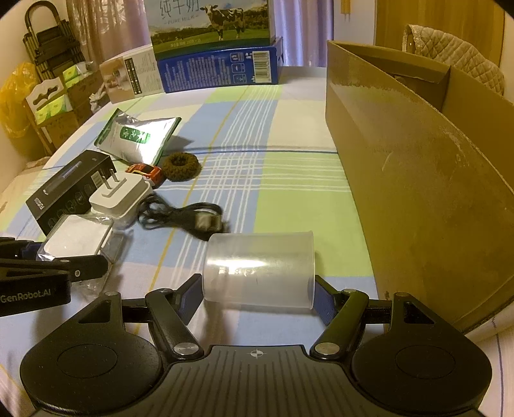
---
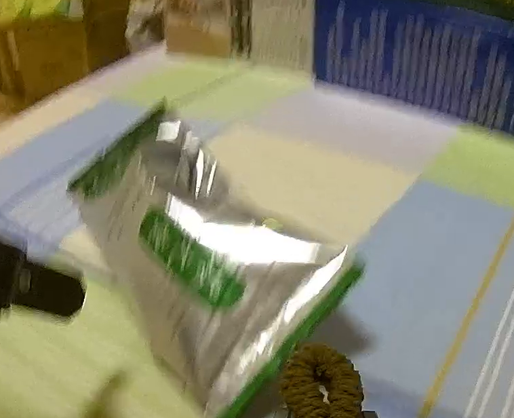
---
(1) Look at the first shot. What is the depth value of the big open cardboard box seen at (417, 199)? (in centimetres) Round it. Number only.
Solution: 10
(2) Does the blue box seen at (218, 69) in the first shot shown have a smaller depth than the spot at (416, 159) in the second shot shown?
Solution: no
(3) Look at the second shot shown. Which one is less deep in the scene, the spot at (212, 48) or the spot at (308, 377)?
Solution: spot at (308, 377)
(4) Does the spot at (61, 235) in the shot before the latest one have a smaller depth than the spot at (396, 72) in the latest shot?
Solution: yes
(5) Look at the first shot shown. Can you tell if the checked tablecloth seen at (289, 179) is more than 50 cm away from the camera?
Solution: no
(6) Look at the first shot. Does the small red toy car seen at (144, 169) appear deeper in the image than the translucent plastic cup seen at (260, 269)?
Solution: yes
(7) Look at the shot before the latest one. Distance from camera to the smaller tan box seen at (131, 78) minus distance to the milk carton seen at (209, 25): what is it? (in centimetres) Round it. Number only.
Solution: 11
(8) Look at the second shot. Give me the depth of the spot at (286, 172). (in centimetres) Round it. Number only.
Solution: 32
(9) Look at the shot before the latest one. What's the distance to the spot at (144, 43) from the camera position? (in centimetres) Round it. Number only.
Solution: 116
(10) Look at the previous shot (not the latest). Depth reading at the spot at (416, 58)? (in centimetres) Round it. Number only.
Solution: 22
